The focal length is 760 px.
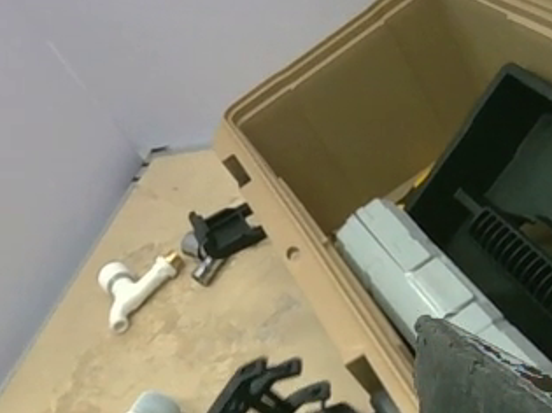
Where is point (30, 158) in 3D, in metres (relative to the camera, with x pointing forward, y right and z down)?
(0.985, -0.326, -0.064)

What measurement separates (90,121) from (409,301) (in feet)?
2.42

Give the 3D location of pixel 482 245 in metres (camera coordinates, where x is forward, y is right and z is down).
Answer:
(0.529, 0.137, 0.027)

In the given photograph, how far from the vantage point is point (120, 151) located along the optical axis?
1109 millimetres

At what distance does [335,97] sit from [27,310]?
1.741ft

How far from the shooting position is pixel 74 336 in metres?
0.86

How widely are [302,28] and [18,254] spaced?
0.46 m

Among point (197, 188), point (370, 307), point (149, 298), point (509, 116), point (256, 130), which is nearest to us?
point (370, 307)

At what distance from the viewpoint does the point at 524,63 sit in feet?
1.91

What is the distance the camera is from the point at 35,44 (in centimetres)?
100.3

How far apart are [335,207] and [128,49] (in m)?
0.40

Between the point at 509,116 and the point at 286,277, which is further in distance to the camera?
the point at 286,277

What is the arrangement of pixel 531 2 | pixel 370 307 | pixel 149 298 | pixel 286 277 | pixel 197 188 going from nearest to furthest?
pixel 370 307
pixel 531 2
pixel 286 277
pixel 149 298
pixel 197 188

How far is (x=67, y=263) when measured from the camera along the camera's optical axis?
3.354 ft

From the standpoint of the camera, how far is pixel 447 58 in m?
0.69

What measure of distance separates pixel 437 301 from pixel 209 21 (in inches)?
21.69

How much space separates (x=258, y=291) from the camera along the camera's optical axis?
29.73 inches

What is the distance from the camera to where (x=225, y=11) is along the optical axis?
2.825 ft

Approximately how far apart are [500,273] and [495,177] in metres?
0.11

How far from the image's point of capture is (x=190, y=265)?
2.760 feet

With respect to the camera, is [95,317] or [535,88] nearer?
[535,88]

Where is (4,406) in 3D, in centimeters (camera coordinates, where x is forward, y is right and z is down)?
(83.1, -31.1, 22.9)

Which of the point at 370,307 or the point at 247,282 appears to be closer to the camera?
the point at 370,307
